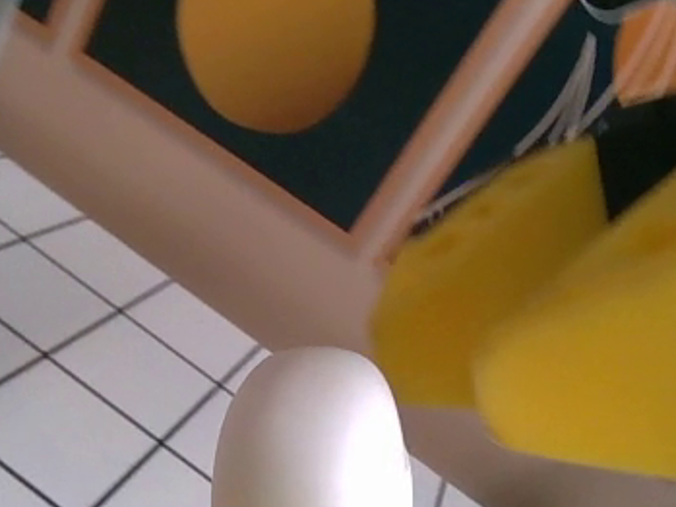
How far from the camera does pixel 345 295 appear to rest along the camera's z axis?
0.718 meters

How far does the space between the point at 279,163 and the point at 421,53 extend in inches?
6.13

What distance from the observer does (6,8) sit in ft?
2.366

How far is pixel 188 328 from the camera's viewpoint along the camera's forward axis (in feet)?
2.093

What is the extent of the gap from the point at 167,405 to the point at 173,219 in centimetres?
25.3

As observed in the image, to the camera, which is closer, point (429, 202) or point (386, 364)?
point (386, 364)

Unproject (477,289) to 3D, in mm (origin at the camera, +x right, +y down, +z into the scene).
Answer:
(24, 7, 137)

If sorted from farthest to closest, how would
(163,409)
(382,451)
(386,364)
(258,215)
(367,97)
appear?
1. (258,215)
2. (367,97)
3. (163,409)
4. (386,364)
5. (382,451)

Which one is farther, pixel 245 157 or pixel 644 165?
pixel 245 157

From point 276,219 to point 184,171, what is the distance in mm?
100

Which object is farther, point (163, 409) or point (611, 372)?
point (163, 409)

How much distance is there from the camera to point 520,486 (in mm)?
721

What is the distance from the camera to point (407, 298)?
0.132 meters

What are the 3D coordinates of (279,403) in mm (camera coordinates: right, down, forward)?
(-6, 16, 78)

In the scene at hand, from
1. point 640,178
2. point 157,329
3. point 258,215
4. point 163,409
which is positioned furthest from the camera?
point 258,215

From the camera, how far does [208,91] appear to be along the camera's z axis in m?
0.707

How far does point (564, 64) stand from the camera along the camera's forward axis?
2.071ft

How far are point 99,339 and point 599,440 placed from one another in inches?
19.80

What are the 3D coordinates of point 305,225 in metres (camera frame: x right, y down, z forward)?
(-0.031, -0.025, 0.714)

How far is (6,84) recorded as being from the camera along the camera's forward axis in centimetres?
75.2

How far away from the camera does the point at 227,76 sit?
69.9 centimetres

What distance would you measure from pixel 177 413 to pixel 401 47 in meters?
0.352

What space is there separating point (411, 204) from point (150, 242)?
260mm
